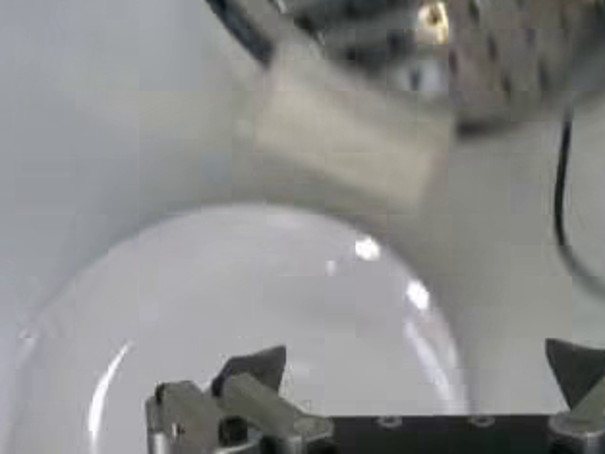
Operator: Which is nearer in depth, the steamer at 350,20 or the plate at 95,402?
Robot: the steamer
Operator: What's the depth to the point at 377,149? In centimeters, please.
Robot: 27.7cm
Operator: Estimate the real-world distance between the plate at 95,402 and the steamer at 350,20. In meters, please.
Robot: 0.303m
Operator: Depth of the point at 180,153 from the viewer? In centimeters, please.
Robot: 46.2cm
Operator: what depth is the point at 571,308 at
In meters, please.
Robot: 0.500m
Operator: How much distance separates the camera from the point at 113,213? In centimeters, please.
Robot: 45.8cm
